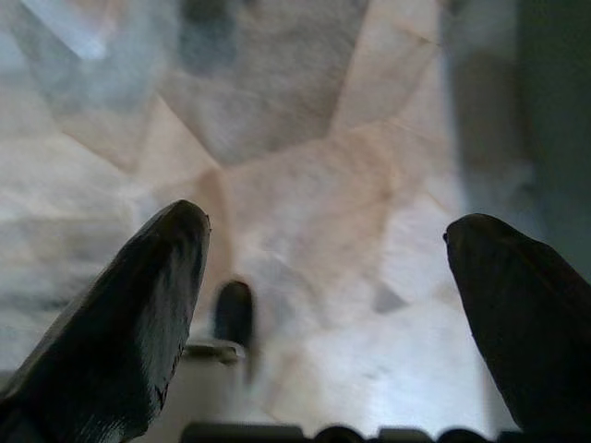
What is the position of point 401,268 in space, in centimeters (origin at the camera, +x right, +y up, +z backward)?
(18.1, -8.4, -63.8)

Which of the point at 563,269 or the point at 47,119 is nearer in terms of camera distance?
the point at 563,269

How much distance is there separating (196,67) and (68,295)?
1.475ft

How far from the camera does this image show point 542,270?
7.0 cm

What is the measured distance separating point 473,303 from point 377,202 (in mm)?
560

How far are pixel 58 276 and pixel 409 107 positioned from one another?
669mm

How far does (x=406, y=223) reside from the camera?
0.640 meters

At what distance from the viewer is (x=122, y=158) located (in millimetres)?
651

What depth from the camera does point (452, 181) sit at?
0.642m

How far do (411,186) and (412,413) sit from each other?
0.380 m

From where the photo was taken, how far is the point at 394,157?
643 mm

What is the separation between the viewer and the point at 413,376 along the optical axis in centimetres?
63.3

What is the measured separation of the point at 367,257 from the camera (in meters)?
0.641

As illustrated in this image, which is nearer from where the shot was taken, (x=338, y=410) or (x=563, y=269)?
(x=563, y=269)

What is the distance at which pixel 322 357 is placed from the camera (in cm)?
63.6

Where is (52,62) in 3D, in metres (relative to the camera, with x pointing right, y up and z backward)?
(-0.429, 0.278, -0.664)

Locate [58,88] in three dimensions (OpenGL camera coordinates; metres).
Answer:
(-0.416, 0.231, -0.661)

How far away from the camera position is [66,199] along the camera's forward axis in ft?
2.135

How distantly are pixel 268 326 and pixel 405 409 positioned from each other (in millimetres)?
269

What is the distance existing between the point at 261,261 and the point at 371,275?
189 mm

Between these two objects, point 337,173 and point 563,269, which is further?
point 337,173
